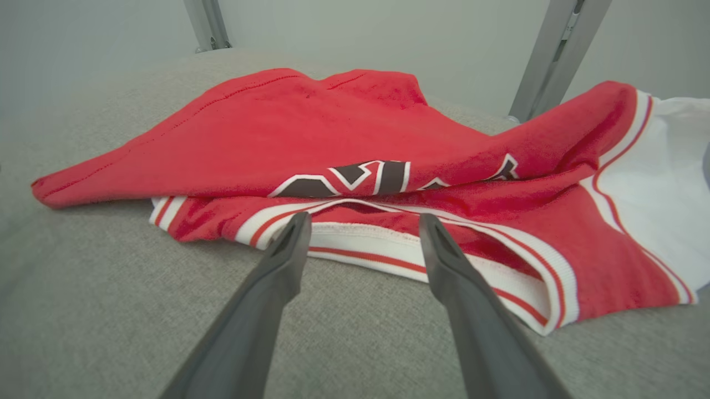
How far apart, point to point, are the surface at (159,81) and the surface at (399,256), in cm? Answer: Approx. 39.3cm.
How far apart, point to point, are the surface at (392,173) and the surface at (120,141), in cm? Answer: Approx. 25.3cm.
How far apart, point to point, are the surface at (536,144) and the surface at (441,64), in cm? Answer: Approx. 48.8cm.
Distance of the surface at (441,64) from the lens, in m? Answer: Approx. 0.564m.
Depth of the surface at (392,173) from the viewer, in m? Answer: Approx. 0.160m.
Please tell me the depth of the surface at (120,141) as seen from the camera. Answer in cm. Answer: Approx. 24.5cm.
